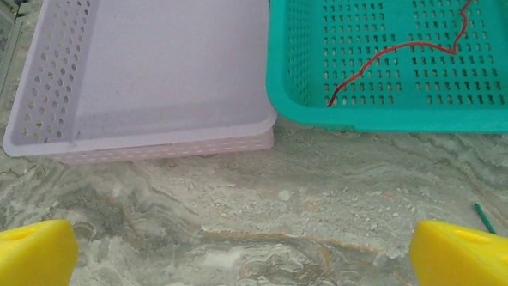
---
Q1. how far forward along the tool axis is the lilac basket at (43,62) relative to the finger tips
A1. 286 millimeters

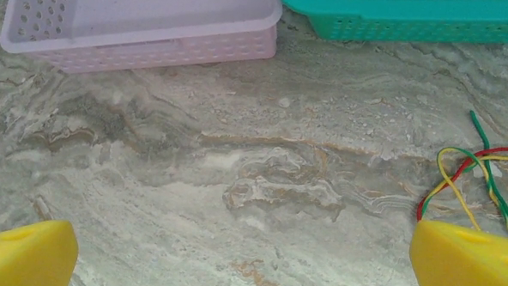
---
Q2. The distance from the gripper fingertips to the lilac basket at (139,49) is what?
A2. 254 millimeters

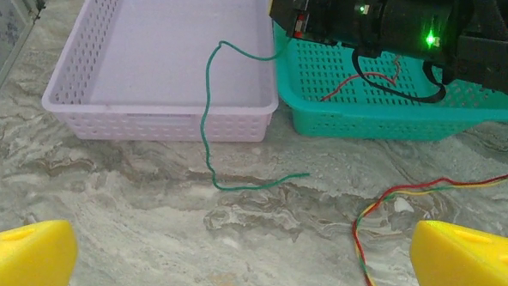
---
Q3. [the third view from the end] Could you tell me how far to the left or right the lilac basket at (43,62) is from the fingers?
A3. 218 millimeters left

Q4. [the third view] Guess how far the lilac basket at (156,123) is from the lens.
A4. 383 millimeters

